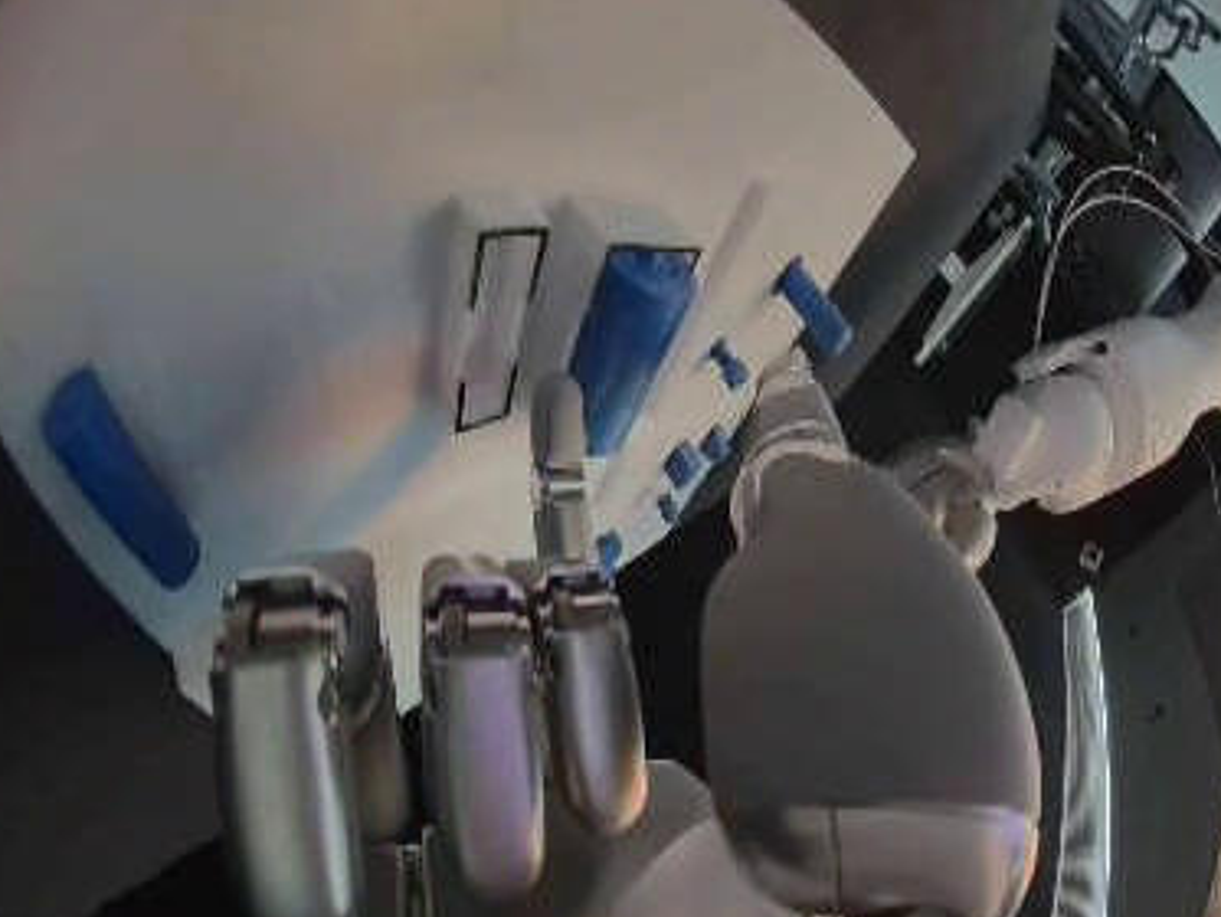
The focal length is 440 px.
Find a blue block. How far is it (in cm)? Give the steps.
Position in the image: (636, 342)
Edges: (579, 330), (662, 361)
Apparent span = √((662 - 579)² + (361 - 330)²) = 89 px
Real span ≈ 2.7 cm
Depth = focal length × real span / apparent span = 440 × 2.7 / 89 = 13.3 cm
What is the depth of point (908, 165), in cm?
23.3
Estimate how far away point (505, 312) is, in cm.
11.0
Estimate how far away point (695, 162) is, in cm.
13.1
